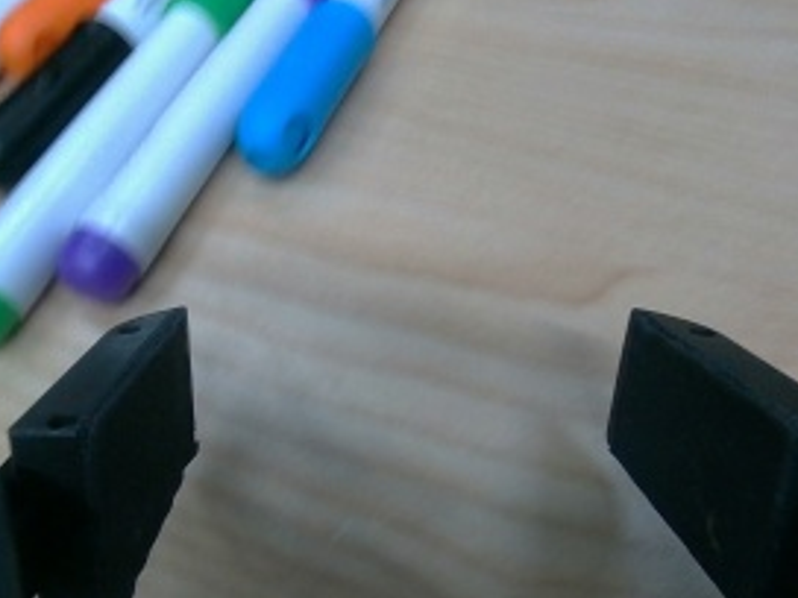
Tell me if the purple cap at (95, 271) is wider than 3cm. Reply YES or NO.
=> NO
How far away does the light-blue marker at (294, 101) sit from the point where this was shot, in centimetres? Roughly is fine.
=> 13cm
